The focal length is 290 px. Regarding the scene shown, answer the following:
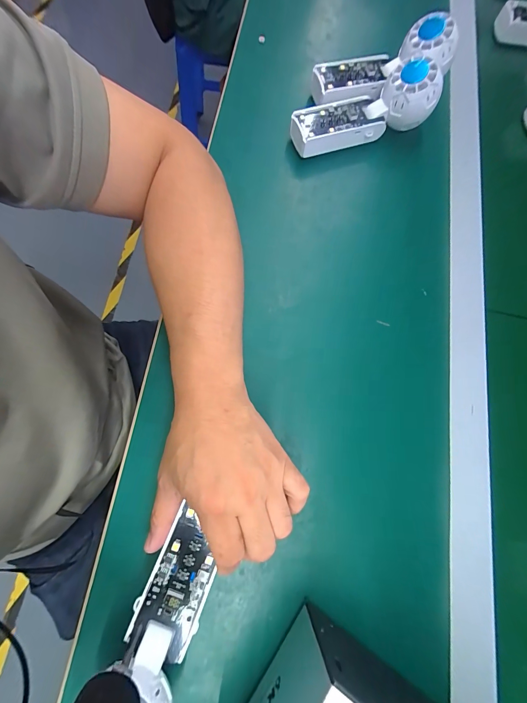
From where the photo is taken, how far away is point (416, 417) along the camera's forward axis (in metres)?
0.277

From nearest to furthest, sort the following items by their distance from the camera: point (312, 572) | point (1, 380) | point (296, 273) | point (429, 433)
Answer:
point (1, 380)
point (312, 572)
point (429, 433)
point (296, 273)

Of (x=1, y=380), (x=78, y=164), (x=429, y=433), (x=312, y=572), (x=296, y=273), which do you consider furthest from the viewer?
(x=296, y=273)

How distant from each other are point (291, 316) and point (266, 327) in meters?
0.030

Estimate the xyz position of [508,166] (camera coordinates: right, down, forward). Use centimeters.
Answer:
(39.4, -29.7, 45.8)

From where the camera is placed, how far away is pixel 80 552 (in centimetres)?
38.7

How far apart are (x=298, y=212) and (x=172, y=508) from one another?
327 millimetres

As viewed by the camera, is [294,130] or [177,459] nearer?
[177,459]

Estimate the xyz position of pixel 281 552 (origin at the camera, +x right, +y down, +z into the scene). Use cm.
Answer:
(1.6, 17.3, 24.6)

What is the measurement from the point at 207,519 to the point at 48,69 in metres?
0.290

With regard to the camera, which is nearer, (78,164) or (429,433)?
(78,164)

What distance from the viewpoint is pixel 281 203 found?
352 mm

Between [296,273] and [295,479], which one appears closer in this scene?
[295,479]

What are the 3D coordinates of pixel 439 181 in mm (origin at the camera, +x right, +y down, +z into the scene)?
(198, -191, 321)

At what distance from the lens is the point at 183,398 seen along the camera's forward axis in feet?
0.706

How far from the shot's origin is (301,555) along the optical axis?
0.247m

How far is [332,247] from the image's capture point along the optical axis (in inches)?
12.69

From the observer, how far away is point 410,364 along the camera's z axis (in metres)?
0.288

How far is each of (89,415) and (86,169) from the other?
0.233 m

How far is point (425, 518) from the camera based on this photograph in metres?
0.264

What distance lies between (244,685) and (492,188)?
2.412 ft

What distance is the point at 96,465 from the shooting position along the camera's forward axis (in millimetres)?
353

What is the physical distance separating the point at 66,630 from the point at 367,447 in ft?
1.505
